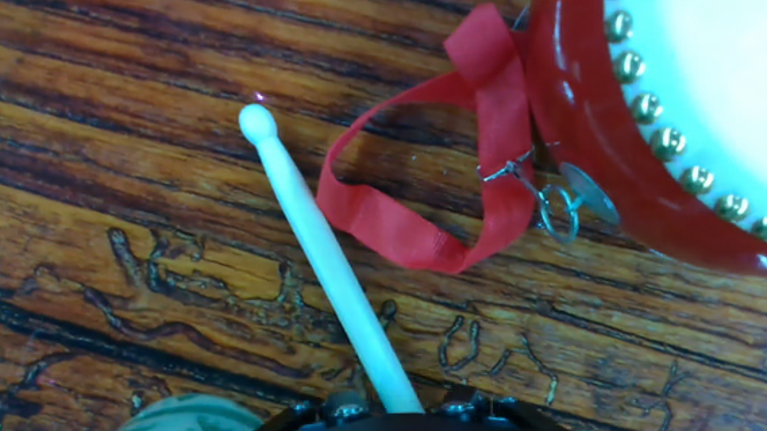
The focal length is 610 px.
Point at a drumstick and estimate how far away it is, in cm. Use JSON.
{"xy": [309, 223], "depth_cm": 27.0}
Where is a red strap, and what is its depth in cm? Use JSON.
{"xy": [484, 87], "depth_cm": 26.1}
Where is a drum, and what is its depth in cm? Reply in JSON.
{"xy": [681, 95], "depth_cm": 17.9}
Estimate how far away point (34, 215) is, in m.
0.28
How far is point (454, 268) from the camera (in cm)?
27.6
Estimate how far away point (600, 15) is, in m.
0.19
